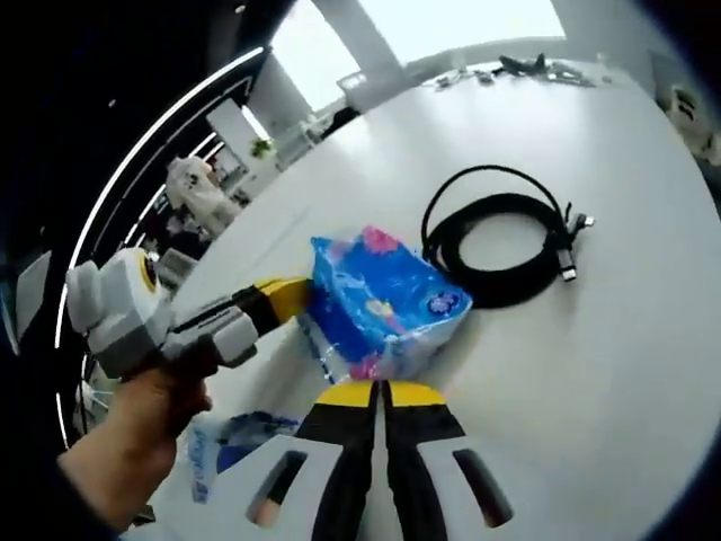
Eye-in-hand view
farther one between pixel column 335, row 147 and pixel column 249, row 112: pixel column 249, row 112
pixel column 238, row 135 depth value (mm): 3924
which nearer pixel column 443, row 349 or pixel column 313, row 337: pixel column 443, row 349
pixel column 439, row 245 depth value (mm): 179
depth at pixel column 460, row 218 (mm): 184
